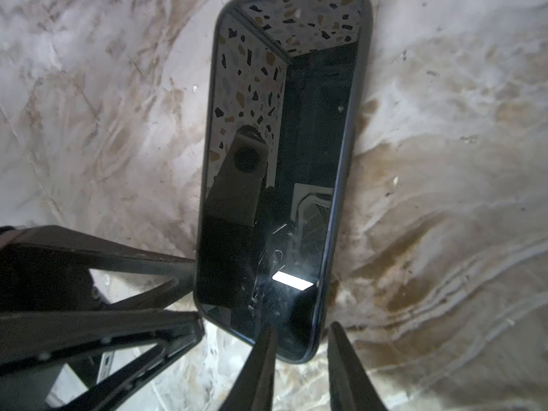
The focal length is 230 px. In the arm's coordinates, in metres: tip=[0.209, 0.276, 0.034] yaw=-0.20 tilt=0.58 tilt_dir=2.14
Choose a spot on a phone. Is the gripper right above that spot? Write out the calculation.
Phone: pixel (289, 47)
Spot straight below the gripper: (311, 320)
Gap right in the image ≈ -0.011 m
Gap up in the image ≈ 0.116 m
Image right, in the arm's axes = (cos(yaw), sin(yaw)) = (cos(-0.20), sin(-0.20)) = (0.980, -0.199)
Image up, in the arm's axes = (-sin(yaw), cos(yaw)) = (0.199, 0.980)
Move = gap right × image right + gap up × image up = -0.011 × (0.980, -0.199) + 0.116 × (0.199, 0.980) = (0.012, 0.116) m
Target = tip + move = (0.209, 0.276) + (0.012, 0.116) = (0.221, 0.392) m
Length of the move = √(0.012² + 0.116²) = 0.117 m
Lined up (within 0.02 m)? 0.117 ≥ 0.02, so no
